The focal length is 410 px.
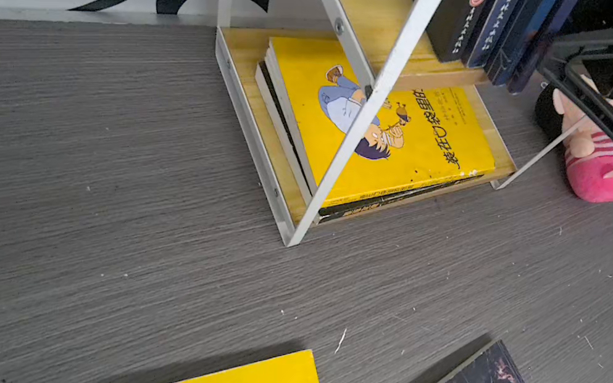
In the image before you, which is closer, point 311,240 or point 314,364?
point 314,364

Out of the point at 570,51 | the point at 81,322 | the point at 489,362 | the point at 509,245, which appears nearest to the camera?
the point at 570,51

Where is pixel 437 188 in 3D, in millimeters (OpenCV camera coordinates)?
(136, -3, 409)

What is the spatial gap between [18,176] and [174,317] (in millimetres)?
150

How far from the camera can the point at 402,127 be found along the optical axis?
0.401 meters

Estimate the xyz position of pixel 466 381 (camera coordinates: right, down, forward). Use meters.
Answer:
(0.147, 0.163, 0.346)

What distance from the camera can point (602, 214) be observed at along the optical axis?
0.540m

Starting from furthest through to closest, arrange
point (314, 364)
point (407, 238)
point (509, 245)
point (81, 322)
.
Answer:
1. point (509, 245)
2. point (407, 238)
3. point (314, 364)
4. point (81, 322)

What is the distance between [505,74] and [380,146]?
162mm

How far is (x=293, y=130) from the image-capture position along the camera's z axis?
0.363 m

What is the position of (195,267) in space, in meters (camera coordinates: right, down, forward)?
(-0.087, 0.060, 0.350)

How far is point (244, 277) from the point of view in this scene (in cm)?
35.7

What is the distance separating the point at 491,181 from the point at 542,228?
90 millimetres

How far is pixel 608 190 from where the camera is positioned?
0.495 metres

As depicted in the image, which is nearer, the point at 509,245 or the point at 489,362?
the point at 489,362

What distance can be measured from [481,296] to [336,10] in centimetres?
32.3

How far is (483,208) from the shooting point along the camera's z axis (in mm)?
476

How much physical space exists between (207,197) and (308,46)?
15.6 cm

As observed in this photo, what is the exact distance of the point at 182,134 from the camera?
0.405m

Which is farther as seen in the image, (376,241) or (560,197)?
(560,197)

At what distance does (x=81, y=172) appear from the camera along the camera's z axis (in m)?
0.363

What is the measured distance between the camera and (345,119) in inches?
14.97

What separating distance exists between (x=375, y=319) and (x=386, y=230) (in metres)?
0.090
